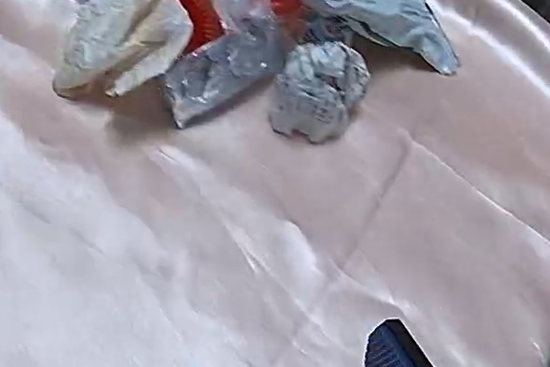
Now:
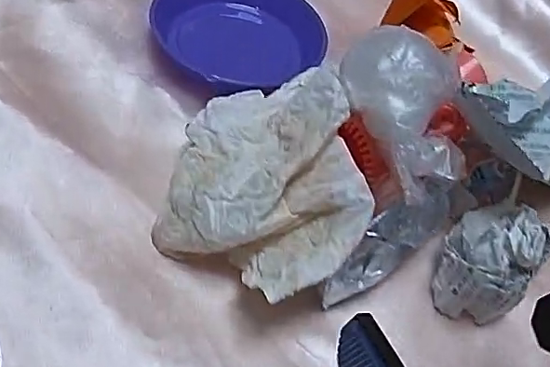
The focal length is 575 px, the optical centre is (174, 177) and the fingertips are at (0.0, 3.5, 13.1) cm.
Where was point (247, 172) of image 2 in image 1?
[109, 19]
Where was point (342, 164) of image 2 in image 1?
[171, 6]
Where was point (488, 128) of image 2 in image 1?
out of view
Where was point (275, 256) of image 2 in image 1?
[128, 73]
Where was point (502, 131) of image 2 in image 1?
out of view
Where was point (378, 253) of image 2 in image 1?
[212, 75]
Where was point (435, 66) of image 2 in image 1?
out of view
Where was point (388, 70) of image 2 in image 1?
out of view
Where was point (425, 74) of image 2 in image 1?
out of view
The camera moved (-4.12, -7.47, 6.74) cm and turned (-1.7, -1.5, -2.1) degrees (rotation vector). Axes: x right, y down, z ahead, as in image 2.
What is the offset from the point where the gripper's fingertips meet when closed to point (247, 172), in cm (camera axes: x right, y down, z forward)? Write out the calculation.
In image 1: (109, 19)
Lens distortion: small
Corrected for the turn = (109, 19) rotated by (1.7, 1.5, 2.1) degrees = (130, -1)
Parallax in y = -1 - 172 = -173 px
Pixels from centre = -1 - 177 = -178 px
Depth = (focal length × move down - pixels from centre × move ahead) / parallax = (575 × (-7.47) - (-178) × 6.74) / (-173) = (-4295.25 - (-1199.72)) / (-173) = -3095.53 / (-173) = 17.9 cm
Right of the camera = (x - centre x) × depth / focal length = (247 - 174) × 17.9 / 575 = 2.3 cm
Down from the camera = (y - centre y) × depth / focal length = (172 - 177) × 17.9 / 575 = -0.2 cm
From the fingertips = (right, down, depth) - fingertips = (2.3, -0.2, 17.9) - (0.0, 3.5, 13.1) = (2.3, -3.7, 4.8) cm
Between the fingers? no
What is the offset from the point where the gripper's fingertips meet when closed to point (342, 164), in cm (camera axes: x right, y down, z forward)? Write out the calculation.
In image 1: (171, 6)
Lens distortion: small
Corrected for the turn = (171, 6) rotated by (1.7, 1.5, 2.1) degrees = (193, -13)
Parallax in y = -13 - 164 = -177 px
Pixels from centre = -13 - 177 = -190 px
Depth = (focal length × move down - pixels from centre × move ahead) / parallax = (575 × (-7.47) - (-190) × 6.74) / (-177) = (-4295.25 - (-1280.6)) / (-177) = -3014.65 / (-177) = 17.0 cm
Right of the camera = (x - centre x) × depth / focal length = (342 - 174) × 17.0 / 575 = 5.0 cm
Down from the camera = (y - centre y) × depth / focal length = (164 - 177) × 17.0 / 575 = -0.4 cm
From the fingertips = (right, down, depth) - fingertips = (5.0, -0.4, 17.0) - (0.0, 3.5, 13.1) = (5.0, -3.9, 3.9) cm
Between the fingers? no
